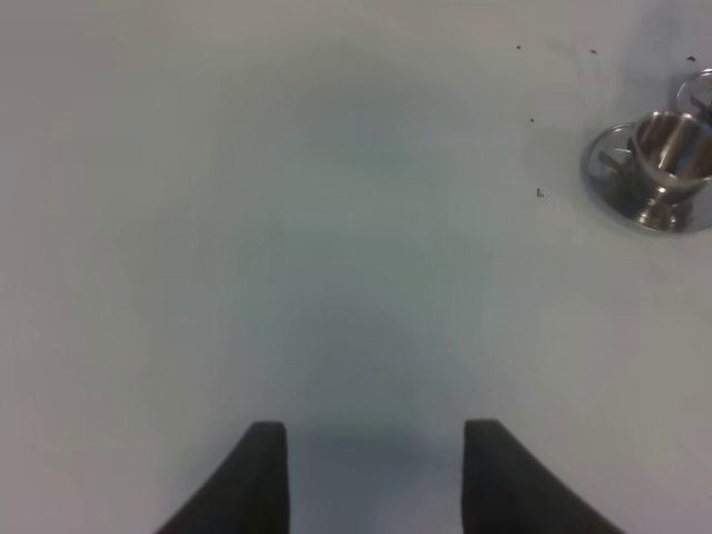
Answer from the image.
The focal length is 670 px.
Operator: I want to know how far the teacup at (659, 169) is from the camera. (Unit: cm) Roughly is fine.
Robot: Roughly 48 cm
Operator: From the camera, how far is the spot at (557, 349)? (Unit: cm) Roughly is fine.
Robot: Roughly 42 cm
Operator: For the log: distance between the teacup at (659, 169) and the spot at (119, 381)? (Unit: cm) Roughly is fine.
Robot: Roughly 39 cm
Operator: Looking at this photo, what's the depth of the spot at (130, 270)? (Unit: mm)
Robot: Roughly 444 mm
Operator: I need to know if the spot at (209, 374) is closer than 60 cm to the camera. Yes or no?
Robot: Yes
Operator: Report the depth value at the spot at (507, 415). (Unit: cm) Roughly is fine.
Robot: Roughly 40 cm
